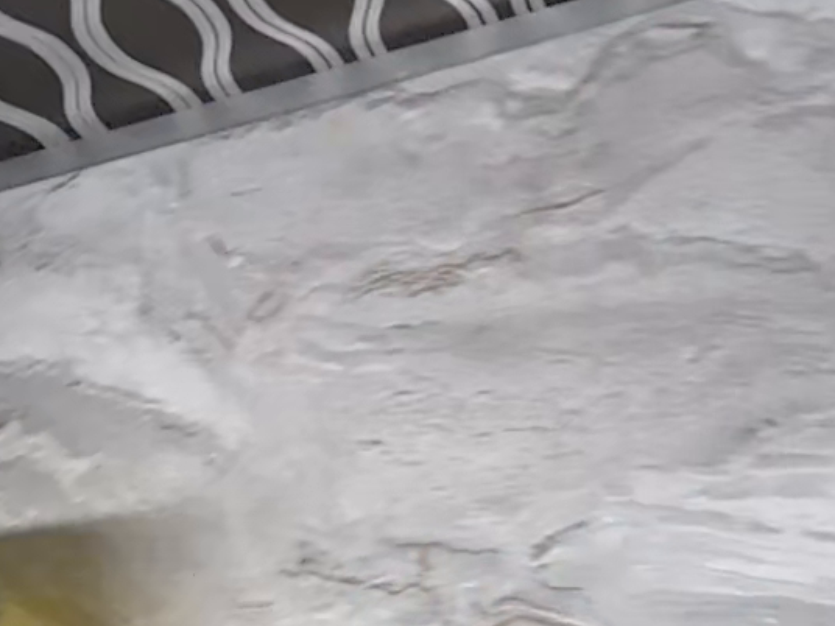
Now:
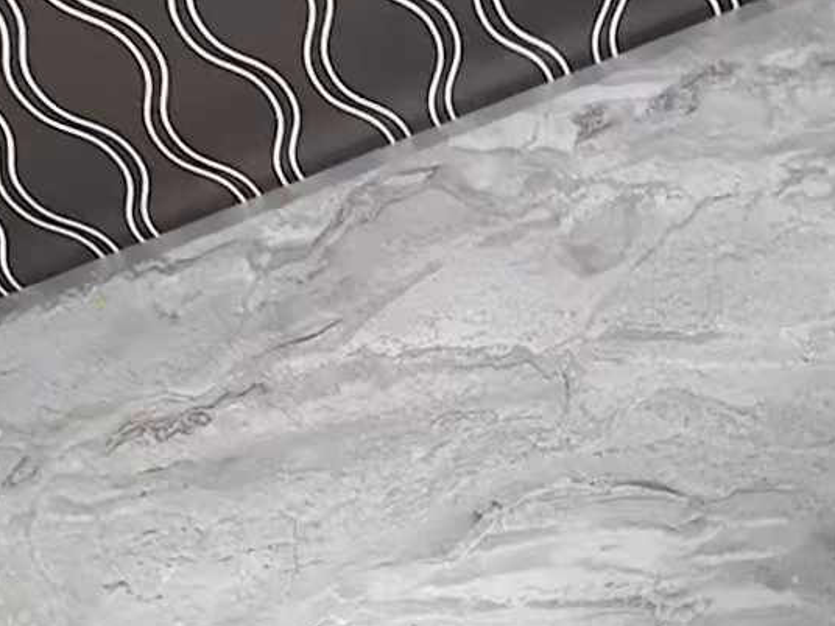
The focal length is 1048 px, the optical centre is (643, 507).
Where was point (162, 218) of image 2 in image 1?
[389, 36]
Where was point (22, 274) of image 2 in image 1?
[240, 79]
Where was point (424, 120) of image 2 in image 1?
out of view
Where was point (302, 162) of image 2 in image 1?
out of view
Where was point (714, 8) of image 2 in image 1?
out of view
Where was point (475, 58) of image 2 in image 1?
out of view
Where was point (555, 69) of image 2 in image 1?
out of view
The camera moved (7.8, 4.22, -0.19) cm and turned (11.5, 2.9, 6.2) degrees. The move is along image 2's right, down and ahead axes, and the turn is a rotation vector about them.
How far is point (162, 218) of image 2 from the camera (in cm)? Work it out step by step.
Match in image 1: (389, 36)
Lens distortion: small, but non-square pixels can throw off triangulation
Depth by eye ≈ 51.7 cm
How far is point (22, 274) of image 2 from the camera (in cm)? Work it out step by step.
Match in image 1: (240, 79)
Lens distortion: small, but non-square pixels can throw off triangulation
Depth by eye ≈ 53.3 cm
